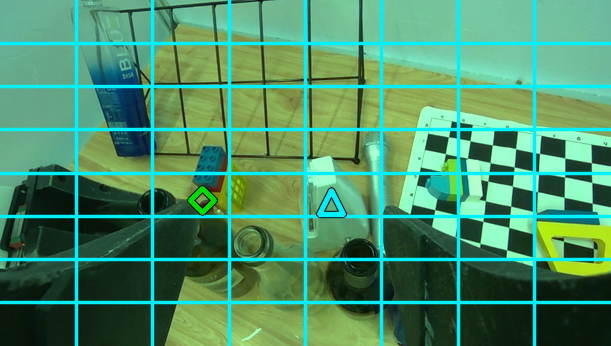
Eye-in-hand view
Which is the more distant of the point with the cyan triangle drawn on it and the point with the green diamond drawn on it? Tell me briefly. The more distant is the point with the green diamond drawn on it.
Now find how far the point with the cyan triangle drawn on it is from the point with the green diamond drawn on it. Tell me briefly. 12.3 in
